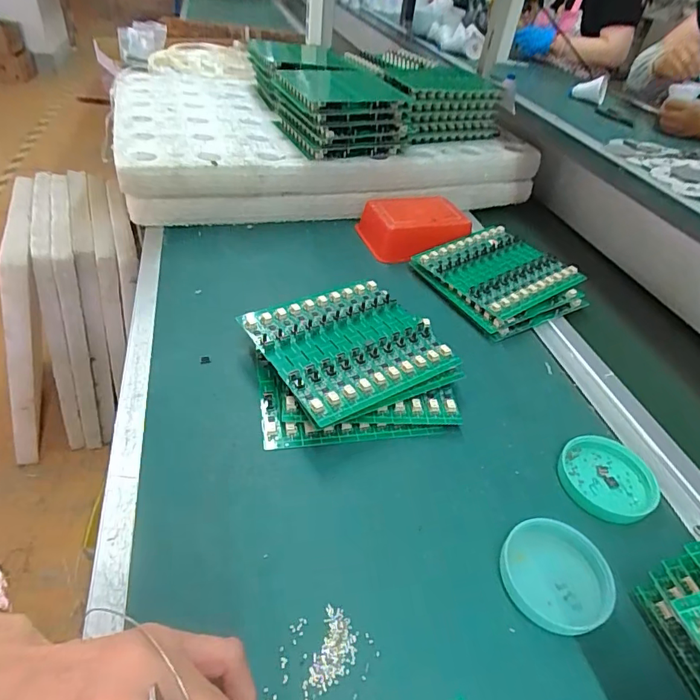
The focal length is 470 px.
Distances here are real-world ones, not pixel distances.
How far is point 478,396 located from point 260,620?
9.61 inches

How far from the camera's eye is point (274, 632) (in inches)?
9.96

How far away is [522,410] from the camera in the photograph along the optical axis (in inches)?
15.81

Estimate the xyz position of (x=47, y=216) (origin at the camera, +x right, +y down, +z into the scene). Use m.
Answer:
(-0.593, -0.261, 0.923)

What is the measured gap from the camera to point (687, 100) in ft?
3.714

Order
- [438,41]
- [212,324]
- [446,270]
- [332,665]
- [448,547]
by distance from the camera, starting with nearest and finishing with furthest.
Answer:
1. [332,665]
2. [448,547]
3. [212,324]
4. [446,270]
5. [438,41]

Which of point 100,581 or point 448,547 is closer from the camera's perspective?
point 100,581

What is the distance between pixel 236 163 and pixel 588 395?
441 millimetres

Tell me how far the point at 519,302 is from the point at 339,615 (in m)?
0.338

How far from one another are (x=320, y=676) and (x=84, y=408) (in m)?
1.038

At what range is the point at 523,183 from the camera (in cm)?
68.0

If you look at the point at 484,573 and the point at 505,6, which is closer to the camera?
the point at 484,573

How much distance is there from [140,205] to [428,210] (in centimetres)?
34.1

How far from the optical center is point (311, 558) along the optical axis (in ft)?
0.937

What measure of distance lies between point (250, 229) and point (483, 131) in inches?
15.03

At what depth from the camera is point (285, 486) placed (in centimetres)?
32.2

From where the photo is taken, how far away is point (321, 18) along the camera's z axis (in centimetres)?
147.6

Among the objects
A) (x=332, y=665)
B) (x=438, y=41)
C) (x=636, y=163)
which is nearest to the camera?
(x=332, y=665)

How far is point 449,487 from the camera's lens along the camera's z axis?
0.332 meters

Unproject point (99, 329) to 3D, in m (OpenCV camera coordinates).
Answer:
(-0.513, -0.043, 0.964)

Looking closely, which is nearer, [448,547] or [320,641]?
[320,641]

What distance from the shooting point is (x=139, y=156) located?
1.733ft

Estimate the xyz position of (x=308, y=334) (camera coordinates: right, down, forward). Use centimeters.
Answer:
(-3.5, -1.3, 39.3)
